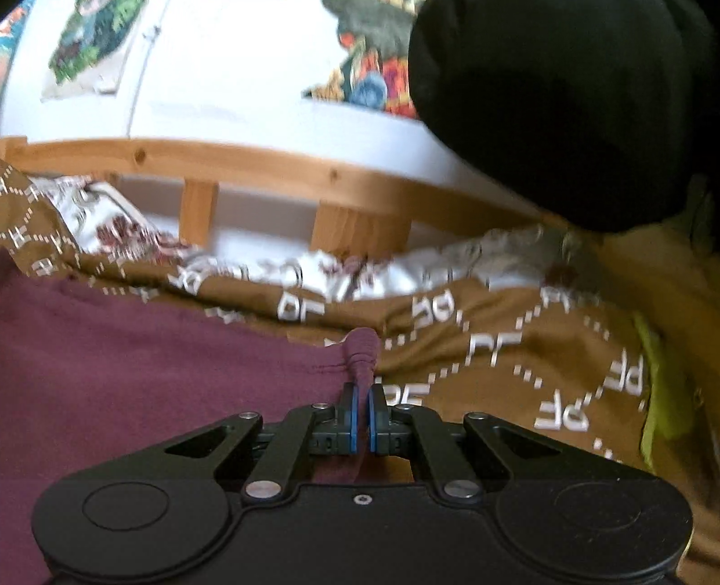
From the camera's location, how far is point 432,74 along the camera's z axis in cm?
19.0

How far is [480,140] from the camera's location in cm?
19.7

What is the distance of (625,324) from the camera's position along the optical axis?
0.19 metres

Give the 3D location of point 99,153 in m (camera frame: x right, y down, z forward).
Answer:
(-0.399, -0.221, 0.372)

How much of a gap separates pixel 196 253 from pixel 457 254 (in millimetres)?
315

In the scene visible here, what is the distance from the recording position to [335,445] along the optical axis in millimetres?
92

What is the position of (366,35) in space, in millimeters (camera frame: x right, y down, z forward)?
(7, -379, 392)

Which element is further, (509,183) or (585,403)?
(509,183)

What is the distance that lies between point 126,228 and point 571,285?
530 mm

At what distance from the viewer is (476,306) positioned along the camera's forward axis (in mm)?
214

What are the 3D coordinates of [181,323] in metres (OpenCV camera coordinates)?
(-0.113, 0.019, 0.193)

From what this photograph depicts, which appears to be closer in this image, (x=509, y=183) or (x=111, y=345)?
(x=111, y=345)

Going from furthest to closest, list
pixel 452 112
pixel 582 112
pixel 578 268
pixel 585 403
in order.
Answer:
pixel 578 268 → pixel 452 112 → pixel 585 403 → pixel 582 112

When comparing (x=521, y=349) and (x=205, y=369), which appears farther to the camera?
(x=521, y=349)

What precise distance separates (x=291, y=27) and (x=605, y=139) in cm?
46.1

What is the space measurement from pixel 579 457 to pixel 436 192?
1.272 ft

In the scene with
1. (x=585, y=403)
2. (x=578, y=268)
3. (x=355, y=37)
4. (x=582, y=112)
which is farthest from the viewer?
(x=355, y=37)

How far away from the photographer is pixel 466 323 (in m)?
0.21

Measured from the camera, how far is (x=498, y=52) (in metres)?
0.15

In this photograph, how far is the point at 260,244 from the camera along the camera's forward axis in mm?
461

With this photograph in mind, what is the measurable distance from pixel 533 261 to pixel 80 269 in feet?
1.50

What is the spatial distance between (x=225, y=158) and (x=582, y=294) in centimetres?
42.4

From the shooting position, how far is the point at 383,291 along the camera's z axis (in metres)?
0.31
